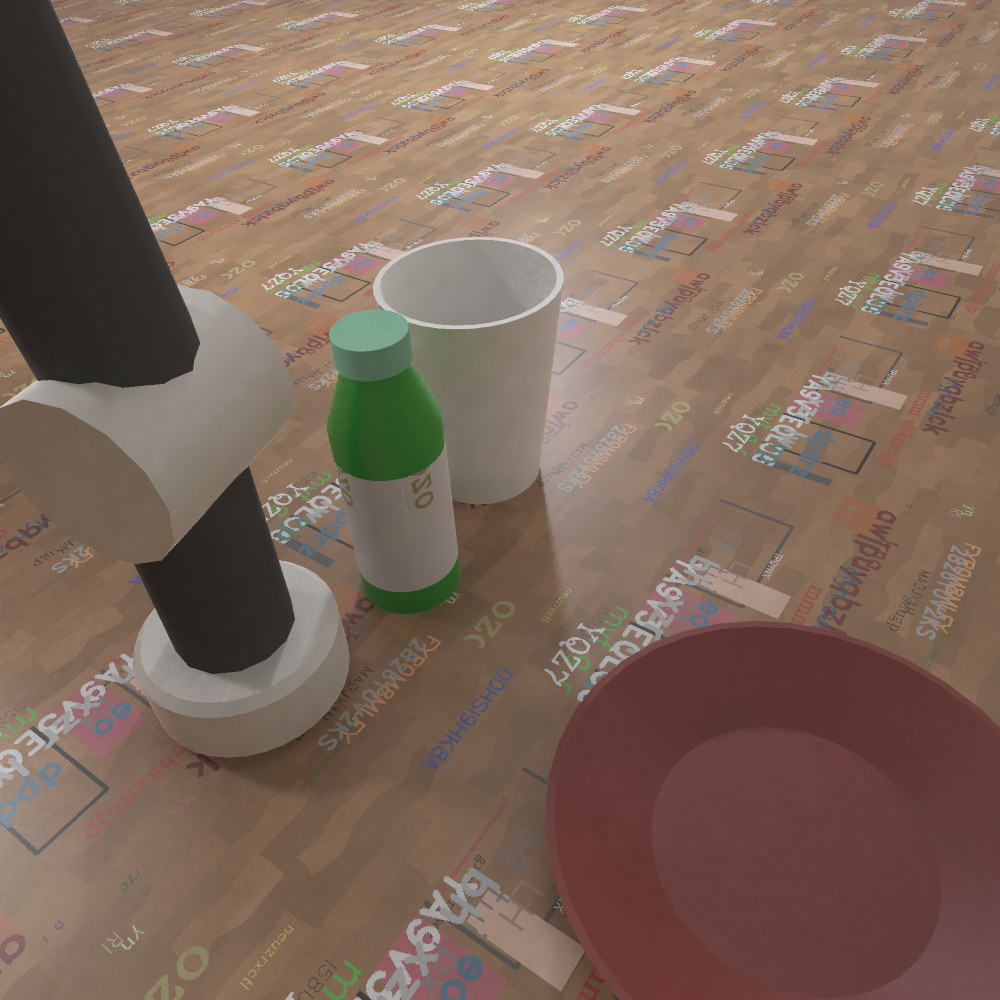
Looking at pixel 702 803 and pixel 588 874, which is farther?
pixel 702 803

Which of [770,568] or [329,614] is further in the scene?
[770,568]

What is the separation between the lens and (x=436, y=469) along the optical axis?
35.5 centimetres

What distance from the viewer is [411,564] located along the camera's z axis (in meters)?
0.38

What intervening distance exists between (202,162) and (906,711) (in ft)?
2.58

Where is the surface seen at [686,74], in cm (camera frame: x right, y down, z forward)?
(20.7, -47.2, 96.3)

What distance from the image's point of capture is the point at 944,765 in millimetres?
315

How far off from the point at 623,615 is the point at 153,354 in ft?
0.75

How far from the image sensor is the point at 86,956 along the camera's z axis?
0.959 ft

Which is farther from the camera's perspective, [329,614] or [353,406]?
[329,614]

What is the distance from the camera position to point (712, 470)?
18.19 inches

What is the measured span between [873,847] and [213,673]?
0.25 meters

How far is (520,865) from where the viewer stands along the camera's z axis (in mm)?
308

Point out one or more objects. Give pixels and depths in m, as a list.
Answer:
- bottle (391, 465): 0.339 m

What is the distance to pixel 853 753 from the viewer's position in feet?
1.08

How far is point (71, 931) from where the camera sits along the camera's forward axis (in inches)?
11.76

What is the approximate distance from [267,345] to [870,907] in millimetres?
273

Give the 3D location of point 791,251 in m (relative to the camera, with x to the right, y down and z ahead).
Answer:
(0.215, -0.184, 0.641)
